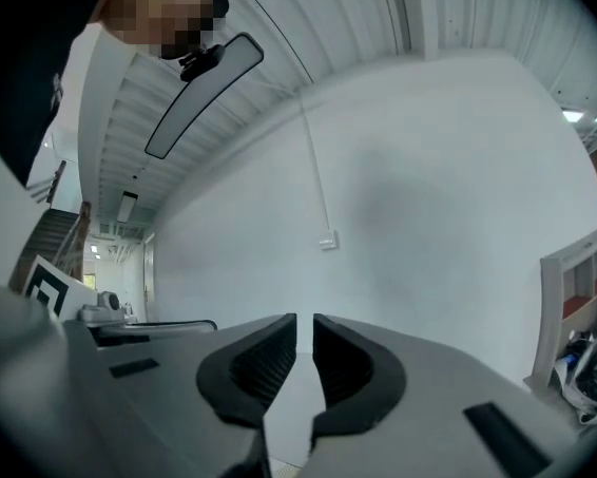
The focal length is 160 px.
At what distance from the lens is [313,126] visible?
98.0 centimetres

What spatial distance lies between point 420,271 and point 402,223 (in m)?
0.25

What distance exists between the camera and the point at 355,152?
81.7 cm

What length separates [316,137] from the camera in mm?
965

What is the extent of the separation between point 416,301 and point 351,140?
3.101 ft

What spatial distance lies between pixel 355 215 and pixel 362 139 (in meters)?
0.46

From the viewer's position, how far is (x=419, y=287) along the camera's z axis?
634mm

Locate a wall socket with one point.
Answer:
(328, 241)

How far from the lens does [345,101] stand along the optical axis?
0.84 meters

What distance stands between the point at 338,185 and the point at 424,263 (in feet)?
2.02

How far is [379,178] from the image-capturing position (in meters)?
0.75

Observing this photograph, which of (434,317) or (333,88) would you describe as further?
(333,88)

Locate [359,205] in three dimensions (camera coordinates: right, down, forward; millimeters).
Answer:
(325, -180, 808)

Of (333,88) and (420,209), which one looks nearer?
(420,209)

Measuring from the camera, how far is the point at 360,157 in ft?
2.63

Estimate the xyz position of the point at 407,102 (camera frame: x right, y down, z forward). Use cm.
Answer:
(62.6, -78.0, 62.3)

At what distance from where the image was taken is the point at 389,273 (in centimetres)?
71.3
